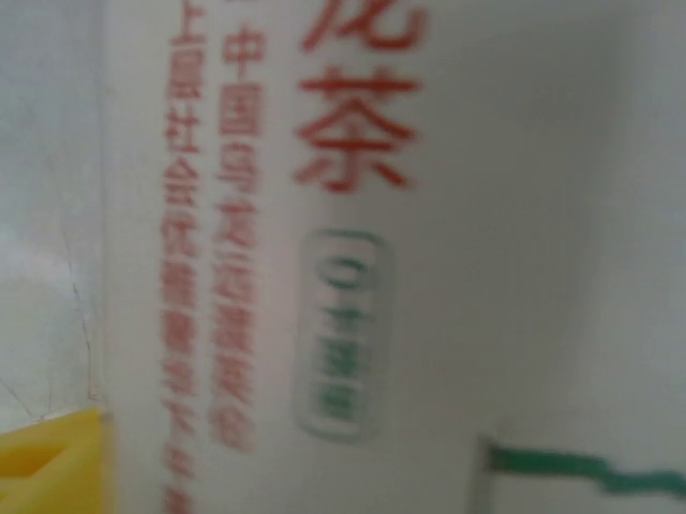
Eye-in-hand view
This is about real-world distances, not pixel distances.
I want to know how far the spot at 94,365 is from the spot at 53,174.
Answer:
roughly 1.7 inches
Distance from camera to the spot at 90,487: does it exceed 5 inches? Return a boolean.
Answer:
False
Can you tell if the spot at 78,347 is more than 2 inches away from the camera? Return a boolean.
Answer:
True
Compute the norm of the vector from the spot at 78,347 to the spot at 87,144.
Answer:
Around 1.8 inches, point to point.
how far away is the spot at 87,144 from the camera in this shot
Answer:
About 3.4 inches.
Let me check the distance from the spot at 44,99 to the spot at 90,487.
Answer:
Roughly 2.9 inches.
